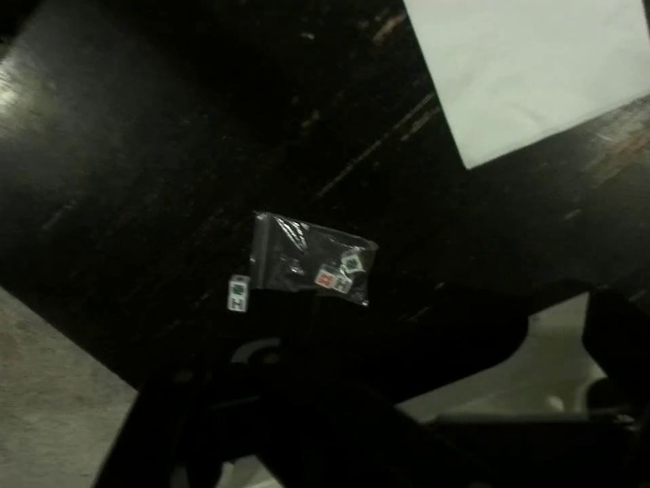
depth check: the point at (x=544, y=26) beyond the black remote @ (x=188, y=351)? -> not found
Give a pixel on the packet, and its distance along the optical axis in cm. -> (x=315, y=260), 47.8 cm
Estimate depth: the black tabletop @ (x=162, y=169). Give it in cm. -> 46.6 cm
